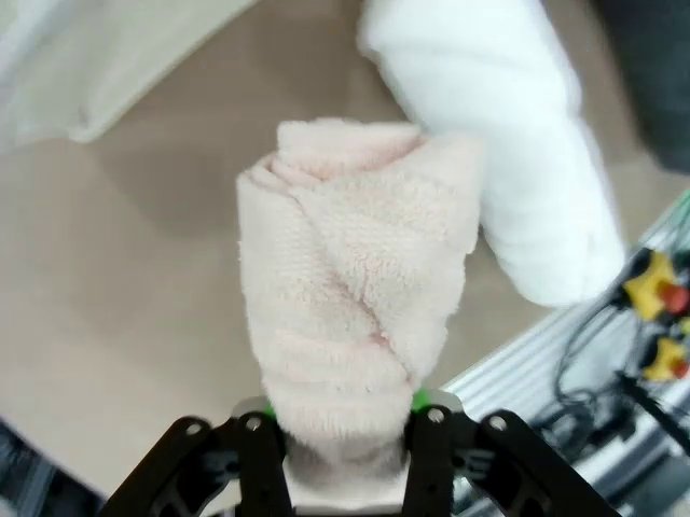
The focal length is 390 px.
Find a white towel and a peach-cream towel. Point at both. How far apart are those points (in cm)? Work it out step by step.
White towel: pixel (480, 67), depth ≈ 14.4 cm
Peach-cream towel: pixel (360, 212), depth ≈ 9.0 cm
Gap across the image ≈ 8.9 cm
Depth gap = 14.4 - 9.0 = 5.4 cm
Total distance = √(gap across the image² + depth gap²) = √(8.9² + 5.4²) = 10.4 cm
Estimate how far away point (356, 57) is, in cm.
20.3
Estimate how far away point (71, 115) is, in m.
0.183
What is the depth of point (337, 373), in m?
0.099
